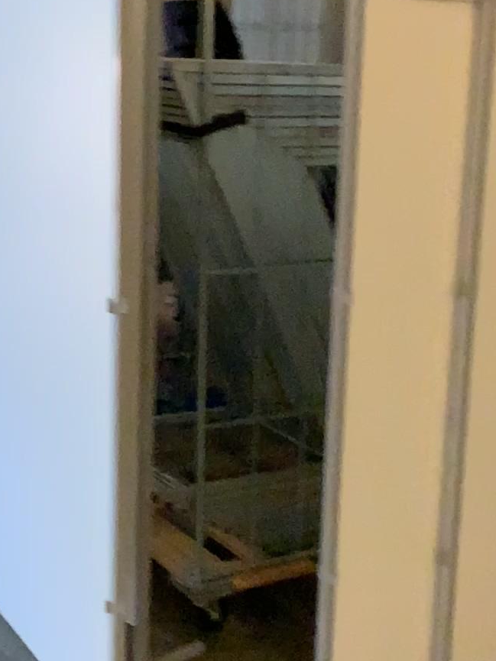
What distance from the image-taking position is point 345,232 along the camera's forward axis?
243 cm

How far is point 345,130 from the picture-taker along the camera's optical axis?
2.38 m

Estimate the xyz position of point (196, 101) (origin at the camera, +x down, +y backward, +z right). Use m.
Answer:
(-0.55, -2.89, -0.12)

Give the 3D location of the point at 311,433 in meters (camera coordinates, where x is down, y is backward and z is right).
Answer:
(0.28, -3.31, 0.17)

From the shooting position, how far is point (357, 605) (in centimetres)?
262

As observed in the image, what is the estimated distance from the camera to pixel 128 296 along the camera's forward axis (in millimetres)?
2612

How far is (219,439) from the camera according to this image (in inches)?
151

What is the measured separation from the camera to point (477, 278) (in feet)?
8.43

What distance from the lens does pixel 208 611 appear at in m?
3.25

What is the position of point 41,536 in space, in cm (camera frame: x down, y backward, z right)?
(46, -273, -46)

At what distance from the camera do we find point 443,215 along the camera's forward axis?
2.47 m

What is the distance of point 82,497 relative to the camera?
2597 mm
